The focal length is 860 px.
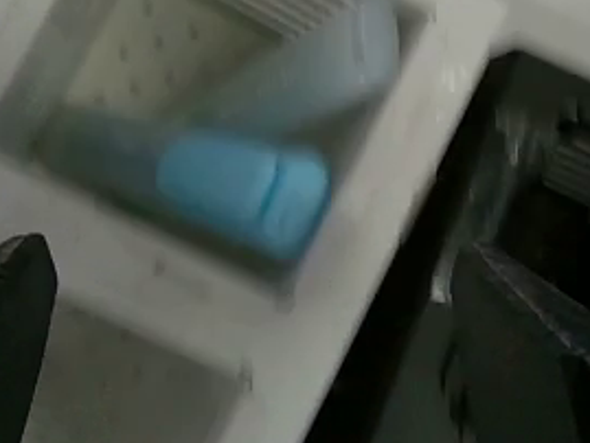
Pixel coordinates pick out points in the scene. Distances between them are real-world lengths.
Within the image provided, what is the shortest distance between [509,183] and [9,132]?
110mm

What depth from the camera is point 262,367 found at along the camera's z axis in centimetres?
18.9

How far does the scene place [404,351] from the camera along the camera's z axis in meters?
0.19

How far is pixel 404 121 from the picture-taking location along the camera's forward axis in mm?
190

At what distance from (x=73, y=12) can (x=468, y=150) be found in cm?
9.6

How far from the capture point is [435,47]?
0.19 metres

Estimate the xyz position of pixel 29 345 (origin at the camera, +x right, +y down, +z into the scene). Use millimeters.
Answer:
(-44, 20, 142)

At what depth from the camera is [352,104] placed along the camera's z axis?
202 millimetres

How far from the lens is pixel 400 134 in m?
0.19

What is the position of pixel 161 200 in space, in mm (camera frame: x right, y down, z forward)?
(-30, -5, 196)

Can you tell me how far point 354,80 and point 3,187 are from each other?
82 millimetres

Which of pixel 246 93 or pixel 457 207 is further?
pixel 246 93

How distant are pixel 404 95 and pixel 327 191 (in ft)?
0.09

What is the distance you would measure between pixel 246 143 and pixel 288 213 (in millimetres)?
20

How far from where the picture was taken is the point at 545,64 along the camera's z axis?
19.6cm

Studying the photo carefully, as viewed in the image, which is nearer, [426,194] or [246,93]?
[426,194]

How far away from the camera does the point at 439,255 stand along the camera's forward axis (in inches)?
7.67

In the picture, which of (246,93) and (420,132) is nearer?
(420,132)

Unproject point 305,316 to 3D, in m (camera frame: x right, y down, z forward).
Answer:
(0.002, 0.020, 0.189)

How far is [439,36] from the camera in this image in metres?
0.19

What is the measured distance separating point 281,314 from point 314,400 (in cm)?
2.0
